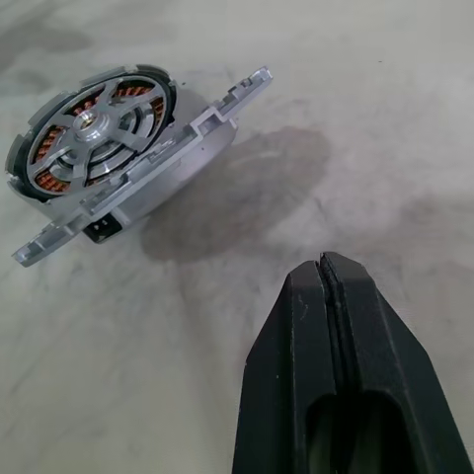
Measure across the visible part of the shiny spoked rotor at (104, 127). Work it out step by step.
Actual size ≈ 7.1 cm
Opposite edges: (26, 180), (166, 87)
Apparent size = √((166 − 26)² + (180 − 87)²) = 168 px
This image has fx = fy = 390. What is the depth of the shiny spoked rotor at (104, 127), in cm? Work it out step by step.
Depth = focal length × actual size ÷ apparent size = 390 × 7.1 ÷ 168 = 16.5 cm
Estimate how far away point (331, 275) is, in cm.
8.1
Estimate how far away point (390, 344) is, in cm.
6.4
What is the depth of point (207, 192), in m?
0.18
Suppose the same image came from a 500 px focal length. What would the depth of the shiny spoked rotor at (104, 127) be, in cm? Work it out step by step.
Depth = focal length × actual size ÷ apparent size = 500 × 7.1 ÷ 168 = 21.1 cm
